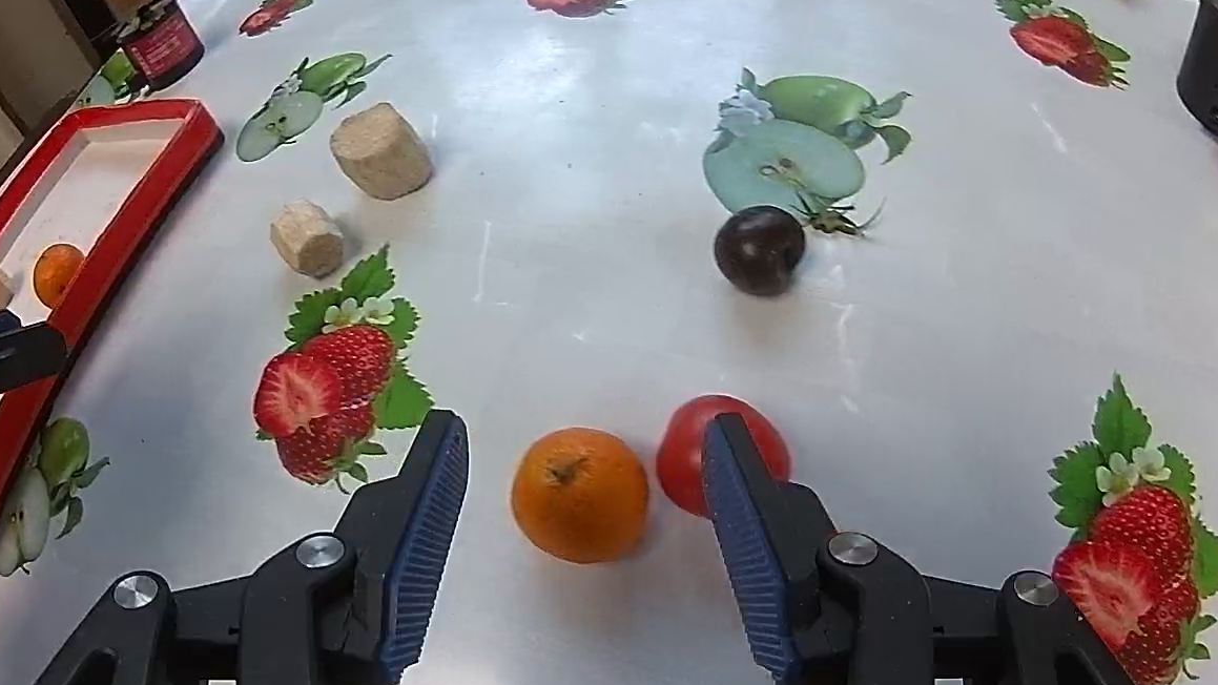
How much is the width of the dark purple round plum (inches)?
Answer: Around 1.0 inches, I'd say.
So how far away from us is the dark purple round plum in this picture (inches)?
Answer: About 7.5 inches.
How far is the red tomato at (682, 440) from me, looking through this camera (inches)?
Answer: That's 6.0 inches.
